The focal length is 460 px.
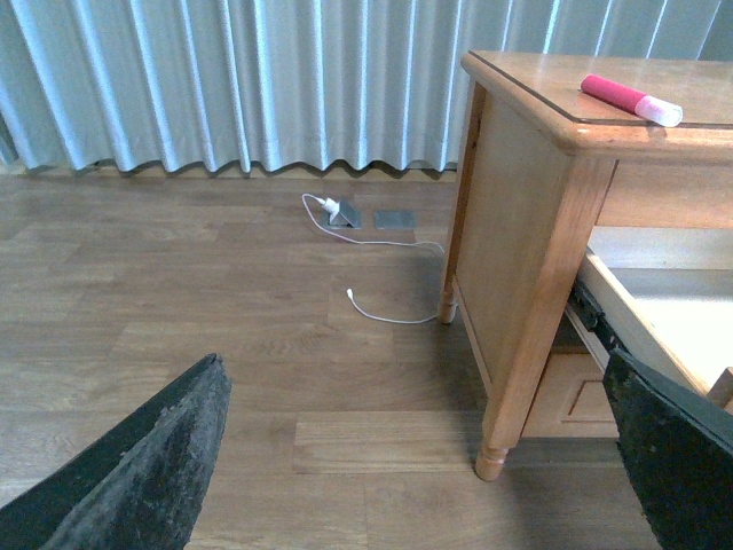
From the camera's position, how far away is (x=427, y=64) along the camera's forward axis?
1.472m

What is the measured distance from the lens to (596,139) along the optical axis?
0.348 metres

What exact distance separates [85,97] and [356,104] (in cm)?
86.7

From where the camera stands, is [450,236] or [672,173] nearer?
[672,173]

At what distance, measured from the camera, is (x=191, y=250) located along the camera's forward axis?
1.184 m

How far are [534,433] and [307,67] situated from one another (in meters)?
1.288

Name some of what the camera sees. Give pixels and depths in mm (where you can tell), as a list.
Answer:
- table leg [521,344]: 490 mm
- white cable [368,315]
- small plug [331,205]: 1379 mm

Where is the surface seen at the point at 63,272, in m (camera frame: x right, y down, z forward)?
(-0.721, -0.022, 1.079)

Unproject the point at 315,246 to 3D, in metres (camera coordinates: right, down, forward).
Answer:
(-0.136, -0.093, 1.231)

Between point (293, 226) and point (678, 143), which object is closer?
point (678, 143)

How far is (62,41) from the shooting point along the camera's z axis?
1.342m

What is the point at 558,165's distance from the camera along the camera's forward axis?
39.0cm

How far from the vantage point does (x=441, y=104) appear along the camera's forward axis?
153.2cm

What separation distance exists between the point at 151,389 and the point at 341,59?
3.739 feet

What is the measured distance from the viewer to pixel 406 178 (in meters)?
1.681

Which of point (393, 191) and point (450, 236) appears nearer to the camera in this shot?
point (450, 236)

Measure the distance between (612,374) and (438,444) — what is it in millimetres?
667

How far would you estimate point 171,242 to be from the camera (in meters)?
1.213
